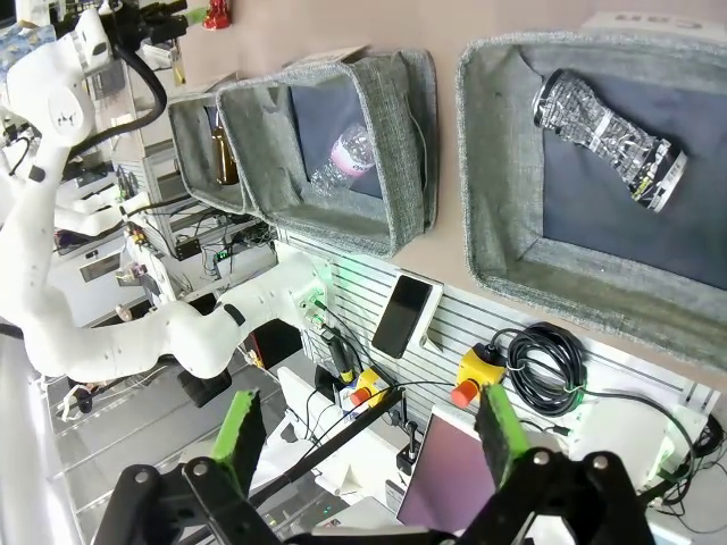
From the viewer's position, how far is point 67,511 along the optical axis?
80.73 inches

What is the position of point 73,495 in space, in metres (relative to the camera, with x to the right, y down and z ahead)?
(-2.228, 1.652, 2.256)

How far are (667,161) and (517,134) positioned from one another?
154 millimetres

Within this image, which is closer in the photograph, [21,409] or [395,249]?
[395,249]

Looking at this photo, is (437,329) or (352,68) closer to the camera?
(352,68)

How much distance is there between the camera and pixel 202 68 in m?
0.756

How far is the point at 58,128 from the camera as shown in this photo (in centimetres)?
45.9

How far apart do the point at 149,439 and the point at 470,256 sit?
3.502m

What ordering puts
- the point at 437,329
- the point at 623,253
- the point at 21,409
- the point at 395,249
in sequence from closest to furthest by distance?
the point at 623,253 < the point at 395,249 < the point at 437,329 < the point at 21,409

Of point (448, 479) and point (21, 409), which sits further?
point (21, 409)

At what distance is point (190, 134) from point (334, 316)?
0.555m

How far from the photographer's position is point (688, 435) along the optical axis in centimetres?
42.7

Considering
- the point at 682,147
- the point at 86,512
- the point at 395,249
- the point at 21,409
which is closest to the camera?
the point at 682,147

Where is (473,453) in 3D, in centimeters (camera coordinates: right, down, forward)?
(21.5, 34.2, 74.1)

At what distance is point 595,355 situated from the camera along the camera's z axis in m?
0.536

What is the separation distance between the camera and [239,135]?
561 millimetres

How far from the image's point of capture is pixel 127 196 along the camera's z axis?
211.0 cm

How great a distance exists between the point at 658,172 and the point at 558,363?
1.287 ft

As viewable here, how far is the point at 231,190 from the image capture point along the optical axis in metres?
0.841

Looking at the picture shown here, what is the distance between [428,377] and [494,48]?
70.1 cm

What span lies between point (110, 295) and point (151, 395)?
119.7 centimetres

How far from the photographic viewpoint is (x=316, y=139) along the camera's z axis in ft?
1.904

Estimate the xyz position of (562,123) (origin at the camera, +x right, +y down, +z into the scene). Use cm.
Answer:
(15.2, -12.0, 27.4)
